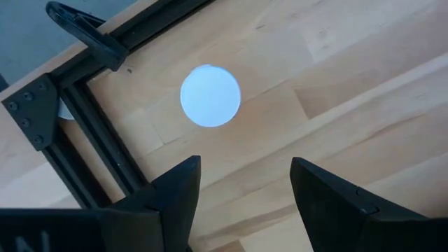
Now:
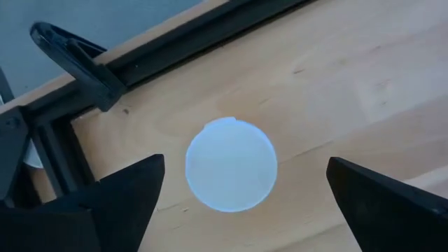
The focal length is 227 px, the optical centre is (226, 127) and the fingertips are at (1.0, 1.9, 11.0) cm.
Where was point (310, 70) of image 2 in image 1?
[268, 25]
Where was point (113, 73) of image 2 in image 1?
[116, 40]
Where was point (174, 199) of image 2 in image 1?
[176, 133]
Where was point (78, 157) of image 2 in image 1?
[98, 110]
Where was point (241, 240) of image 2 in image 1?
[226, 157]
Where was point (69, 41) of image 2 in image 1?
[77, 16]
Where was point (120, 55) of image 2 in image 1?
[121, 24]
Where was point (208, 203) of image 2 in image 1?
[199, 121]
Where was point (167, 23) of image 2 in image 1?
out of view
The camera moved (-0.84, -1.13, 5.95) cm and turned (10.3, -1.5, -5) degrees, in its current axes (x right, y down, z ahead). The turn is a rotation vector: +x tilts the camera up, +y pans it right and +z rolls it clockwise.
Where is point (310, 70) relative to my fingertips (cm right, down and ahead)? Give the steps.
In image 1: (268, 25)
Lens distortion: small
Without the rotation = (268, 25) rotated by (-10.3, 1.5, 5) degrees = (278, 74)
Disparity in x = 278 − 310 = -32 px
Pixels from centre = 278 − 226 = 52 px
Depth = (focal length × move right − pixels from centre × move ahead) / disparity = (227 × (-0.84) − 52 × 5.95) / (-32) = (-190.68 − 309.4) / (-32) = -500.08 / (-32) = 15.6 cm
Right of the camera = (x − centre x) × depth / focal length = (310 − 226) × 15.6 / 227 = 5.8 cm
Down from the camera = (y − centre y) × depth / focal length = (70 − 127) × 15.6 / 227 = -3.9 cm
From the fingertips = (right, down, depth) − fingertips = (5.8, -3.9, 15.6) − (1.0, 1.9, 11.0) = (4.8, -5.8, 4.6) cm
Between the fingers? no
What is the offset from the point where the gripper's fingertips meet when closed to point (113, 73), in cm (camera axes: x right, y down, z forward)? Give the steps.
In image 1: (116, 40)
Lens distortion: small
Without the rotation = (116, 40) rotated by (-10.3, 1.5, 5) degrees = (135, 77)
Disparity in x = 135 − 113 = 22 px
Pixels from centre = 135 − 226 = -91 px
Depth = (focal length × move right − pixels from centre × move ahead) / disparity = (227 × (-0.84) − (-91) × 5.95) / 22 = (-190.68 − (-541.45)) / 22 = 350.77 / 22 = 15.9 cm
Right of the camera = (x − centre x) × depth / focal length = (113 − 226) × 15.9 / 227 = -7.9 cm
Down from the camera = (y − centre y) × depth / focal length = (73 − 127) × 15.9 / 227 = -3.8 cm
From the fingertips = (right, down, depth) − fingertips = (-7.9, -3.8, 15.9) − (1.0, 1.9, 11.0) = (-8.9, -5.7, 4.9) cm
Between the fingers? no
